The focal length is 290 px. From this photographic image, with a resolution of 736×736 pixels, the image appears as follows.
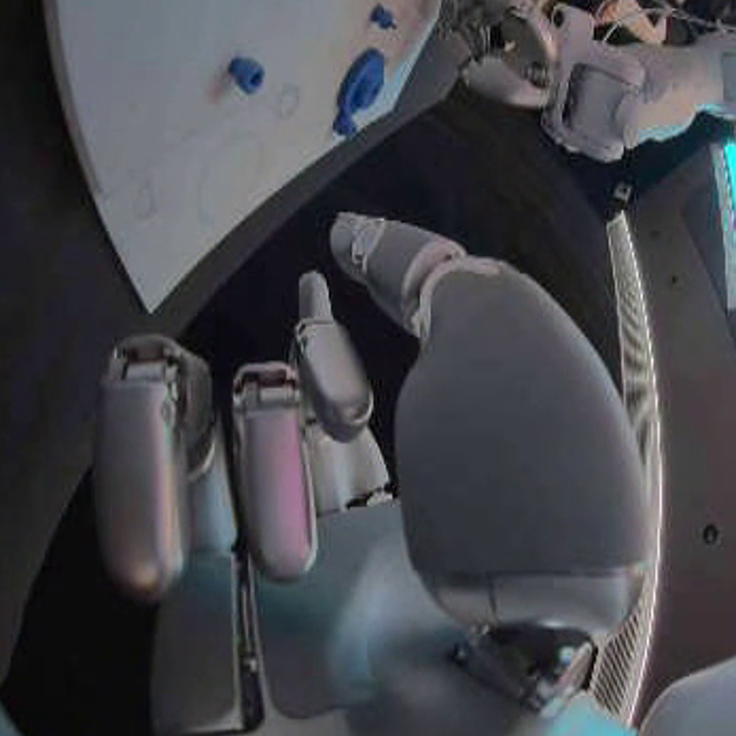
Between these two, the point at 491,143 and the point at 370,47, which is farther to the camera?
the point at 491,143

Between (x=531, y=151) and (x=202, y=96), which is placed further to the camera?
(x=531, y=151)

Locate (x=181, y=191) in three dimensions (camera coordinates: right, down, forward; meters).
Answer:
(-0.113, -0.081, 0.138)

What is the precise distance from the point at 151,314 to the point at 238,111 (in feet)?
0.487

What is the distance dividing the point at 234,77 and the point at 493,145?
1.749m

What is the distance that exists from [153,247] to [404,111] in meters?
0.475

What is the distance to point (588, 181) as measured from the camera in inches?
75.89

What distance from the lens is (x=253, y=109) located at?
14.3cm

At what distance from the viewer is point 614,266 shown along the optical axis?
5.904ft

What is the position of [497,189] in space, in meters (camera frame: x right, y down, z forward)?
(0.648, -0.716, 1.236)

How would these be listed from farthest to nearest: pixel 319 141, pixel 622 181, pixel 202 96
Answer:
pixel 622 181
pixel 319 141
pixel 202 96

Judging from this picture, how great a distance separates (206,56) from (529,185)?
73.69 inches

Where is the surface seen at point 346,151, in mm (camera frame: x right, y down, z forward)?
(-34, -244, 360)

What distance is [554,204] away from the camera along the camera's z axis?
1533mm

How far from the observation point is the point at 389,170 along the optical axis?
95.1 cm

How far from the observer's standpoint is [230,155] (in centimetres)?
15.7

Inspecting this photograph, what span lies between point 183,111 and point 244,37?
0.041 metres

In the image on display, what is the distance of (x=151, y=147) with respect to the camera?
0.095 meters

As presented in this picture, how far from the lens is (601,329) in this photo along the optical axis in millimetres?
1400

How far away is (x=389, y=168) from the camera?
953mm

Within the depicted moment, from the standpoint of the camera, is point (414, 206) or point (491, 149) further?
point (491, 149)

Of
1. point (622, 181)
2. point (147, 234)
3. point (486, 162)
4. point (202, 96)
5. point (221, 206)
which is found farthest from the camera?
point (622, 181)
